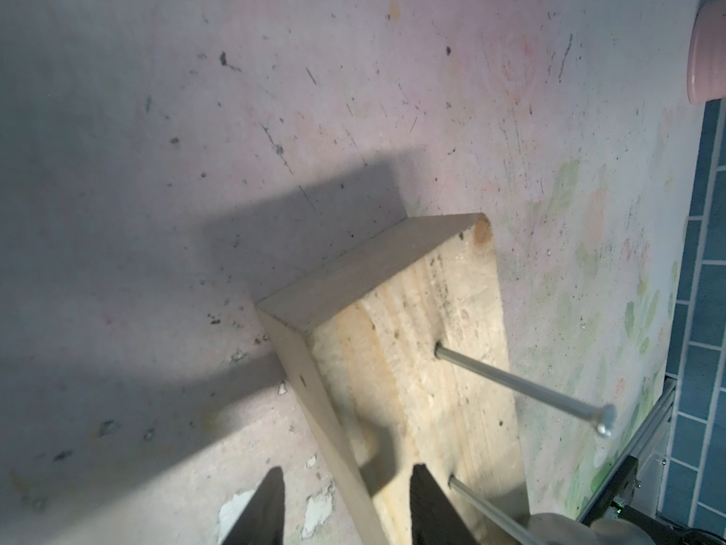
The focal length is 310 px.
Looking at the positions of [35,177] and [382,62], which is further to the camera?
[382,62]

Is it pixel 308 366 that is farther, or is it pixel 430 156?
pixel 430 156

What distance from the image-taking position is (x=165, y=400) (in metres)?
0.09

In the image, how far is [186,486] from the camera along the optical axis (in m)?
0.10

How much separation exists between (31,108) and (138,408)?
7.6 centimetres

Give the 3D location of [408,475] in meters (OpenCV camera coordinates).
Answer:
(0.015, 0.064, 0.102)

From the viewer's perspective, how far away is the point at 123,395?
84 mm

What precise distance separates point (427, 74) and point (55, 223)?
0.14 meters

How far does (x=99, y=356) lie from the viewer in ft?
0.27

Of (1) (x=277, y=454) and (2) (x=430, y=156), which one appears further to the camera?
(2) (x=430, y=156)

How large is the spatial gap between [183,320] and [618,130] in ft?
1.13

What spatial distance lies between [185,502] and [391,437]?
7.1 centimetres

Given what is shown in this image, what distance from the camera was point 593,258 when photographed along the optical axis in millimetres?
278

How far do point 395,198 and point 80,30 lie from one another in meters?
0.11

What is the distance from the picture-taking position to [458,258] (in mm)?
105

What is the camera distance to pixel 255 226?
0.338 ft

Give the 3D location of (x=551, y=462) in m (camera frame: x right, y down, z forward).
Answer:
(0.169, 0.161, 0.280)

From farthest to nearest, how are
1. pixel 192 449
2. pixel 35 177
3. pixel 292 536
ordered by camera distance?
pixel 292 536
pixel 192 449
pixel 35 177

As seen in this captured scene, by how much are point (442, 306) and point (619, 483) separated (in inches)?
18.99

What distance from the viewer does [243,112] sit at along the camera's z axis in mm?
98

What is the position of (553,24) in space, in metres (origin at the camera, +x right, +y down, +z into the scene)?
(0.110, -0.135, 0.199)

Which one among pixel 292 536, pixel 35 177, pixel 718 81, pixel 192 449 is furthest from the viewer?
pixel 718 81

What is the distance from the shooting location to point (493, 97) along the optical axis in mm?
172
